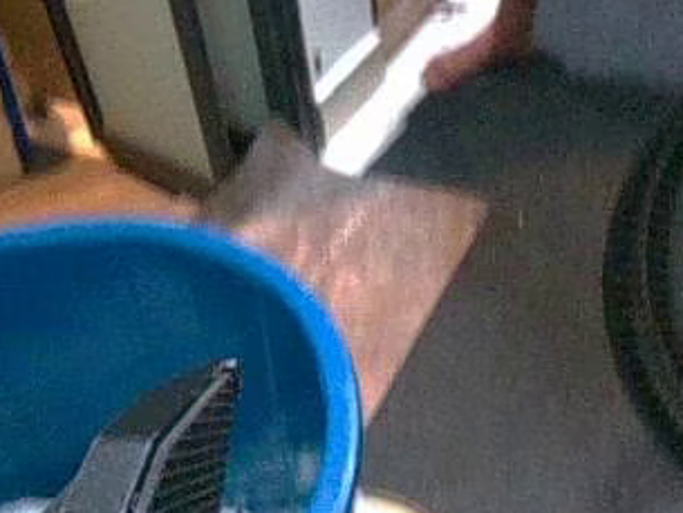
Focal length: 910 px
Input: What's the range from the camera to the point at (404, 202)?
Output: ~1.232 meters
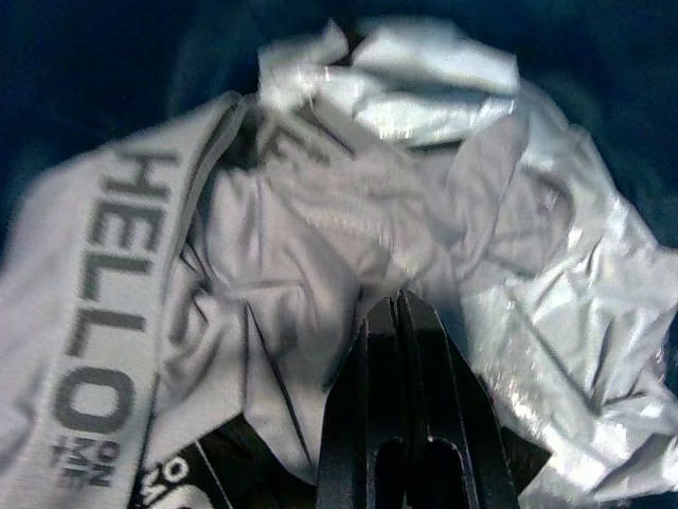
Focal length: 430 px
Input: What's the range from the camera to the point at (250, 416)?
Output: ~0.101 meters
